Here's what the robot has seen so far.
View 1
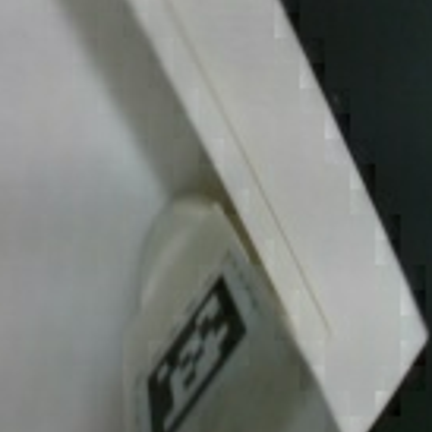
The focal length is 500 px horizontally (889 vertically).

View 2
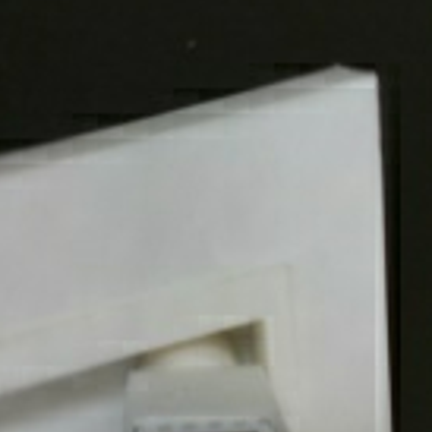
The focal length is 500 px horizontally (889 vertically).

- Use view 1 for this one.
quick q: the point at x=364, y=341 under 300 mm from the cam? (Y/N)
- Y.
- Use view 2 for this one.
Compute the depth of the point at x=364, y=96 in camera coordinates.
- 111 mm.
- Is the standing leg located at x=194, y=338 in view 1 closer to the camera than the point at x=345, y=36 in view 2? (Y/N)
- Y.
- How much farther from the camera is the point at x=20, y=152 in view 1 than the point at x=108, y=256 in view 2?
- 37 mm.
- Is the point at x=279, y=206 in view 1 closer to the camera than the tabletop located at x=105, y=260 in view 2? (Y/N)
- N.
